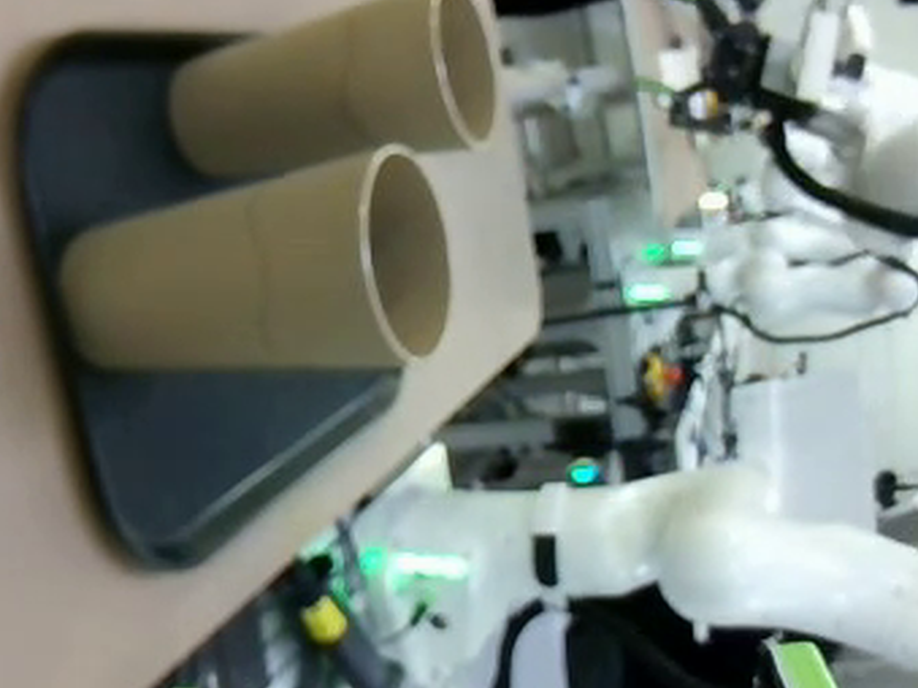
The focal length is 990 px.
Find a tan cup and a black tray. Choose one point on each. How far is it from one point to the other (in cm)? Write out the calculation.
Tan cup: pixel (399, 66), depth ≈ 43.5 cm
Black tray: pixel (188, 450), depth ≈ 49.5 cm
Offset in the image plane ≈ 21.1 cm
Depth offset = 49.5 − 43.5 = 6.0 cm
Distance = √(offset in the image plane² + depth offset²) = √(21.1² + 6.0²) = 21.9 cm
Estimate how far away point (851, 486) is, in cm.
230.3
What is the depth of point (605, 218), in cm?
241.2
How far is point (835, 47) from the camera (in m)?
0.778
